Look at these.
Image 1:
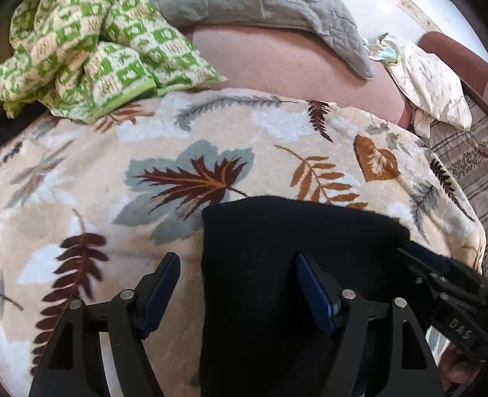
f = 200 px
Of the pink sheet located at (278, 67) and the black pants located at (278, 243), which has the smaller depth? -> The black pants.
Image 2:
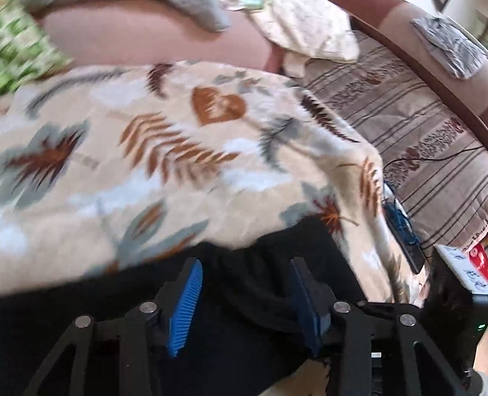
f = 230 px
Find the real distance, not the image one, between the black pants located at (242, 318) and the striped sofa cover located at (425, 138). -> 57.6 cm.
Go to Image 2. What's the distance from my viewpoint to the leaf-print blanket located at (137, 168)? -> 25.1 cm.
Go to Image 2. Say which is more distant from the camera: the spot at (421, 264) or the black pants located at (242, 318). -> The spot at (421, 264).
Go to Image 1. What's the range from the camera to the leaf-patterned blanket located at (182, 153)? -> 22.3 cm.
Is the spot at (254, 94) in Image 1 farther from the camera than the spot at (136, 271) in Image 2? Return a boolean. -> True
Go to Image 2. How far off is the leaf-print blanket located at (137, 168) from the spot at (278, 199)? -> 18.7 cm.
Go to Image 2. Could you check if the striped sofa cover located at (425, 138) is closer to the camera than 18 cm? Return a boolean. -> False
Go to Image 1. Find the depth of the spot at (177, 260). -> 11.1 cm.
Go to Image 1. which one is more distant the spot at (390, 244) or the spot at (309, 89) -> The spot at (309, 89).
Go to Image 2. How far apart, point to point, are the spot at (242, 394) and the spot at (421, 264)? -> 43.1 cm.
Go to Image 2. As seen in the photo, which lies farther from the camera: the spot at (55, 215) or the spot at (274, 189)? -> The spot at (274, 189).
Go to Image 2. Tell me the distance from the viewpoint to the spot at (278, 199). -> 31.3 cm.
